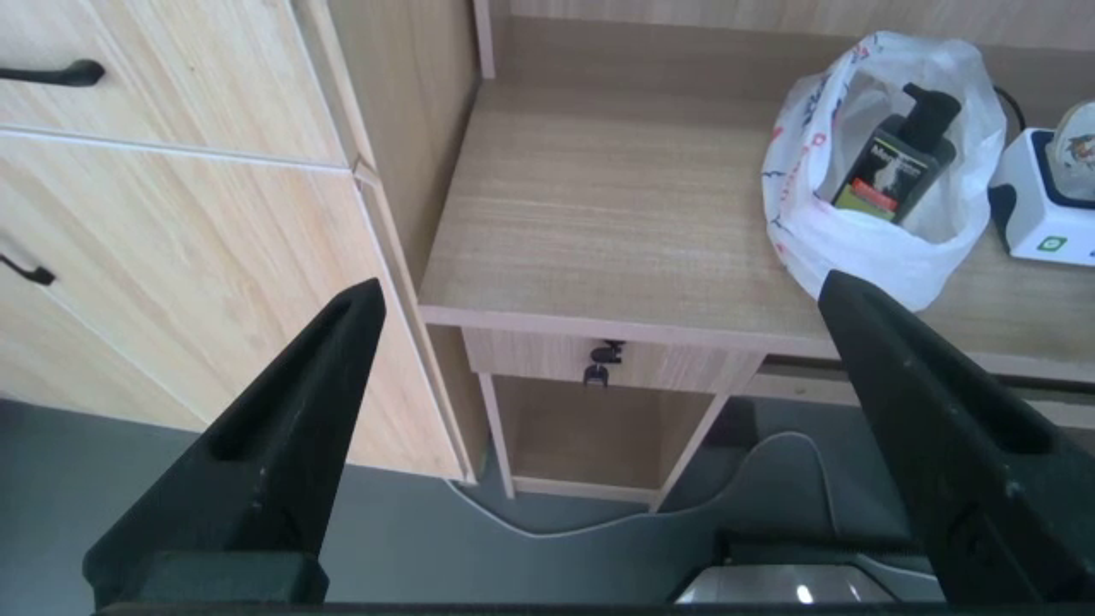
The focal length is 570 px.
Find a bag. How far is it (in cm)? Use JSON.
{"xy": [873, 255], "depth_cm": 41.0}
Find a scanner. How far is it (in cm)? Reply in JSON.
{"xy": [1035, 214], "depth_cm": 47.4}
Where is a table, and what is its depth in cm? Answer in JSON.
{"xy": [599, 221], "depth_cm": 51.8}
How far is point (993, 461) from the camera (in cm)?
7.9
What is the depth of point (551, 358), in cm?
52.9
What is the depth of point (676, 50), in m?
0.672
